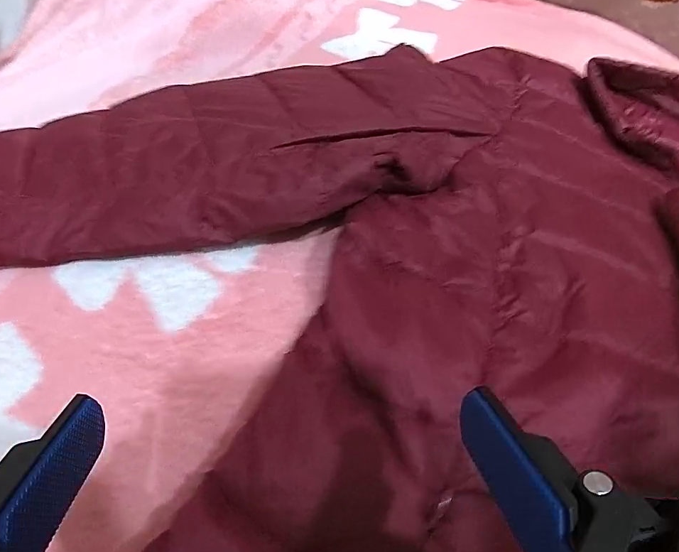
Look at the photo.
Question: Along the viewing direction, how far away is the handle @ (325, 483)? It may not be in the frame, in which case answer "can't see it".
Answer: can't see it

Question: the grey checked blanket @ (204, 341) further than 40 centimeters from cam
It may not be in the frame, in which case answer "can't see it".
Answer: can't see it

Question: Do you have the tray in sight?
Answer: no

